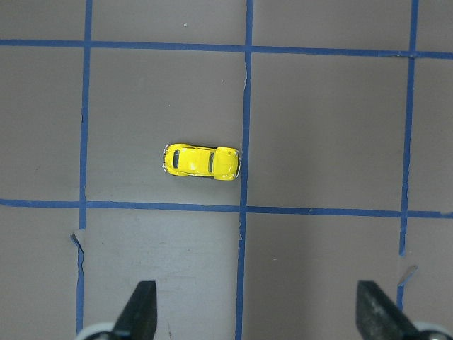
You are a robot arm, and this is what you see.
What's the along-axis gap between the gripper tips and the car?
approx. 30.8 cm

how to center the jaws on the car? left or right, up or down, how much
7.4 cm to the left / 4.1 cm up

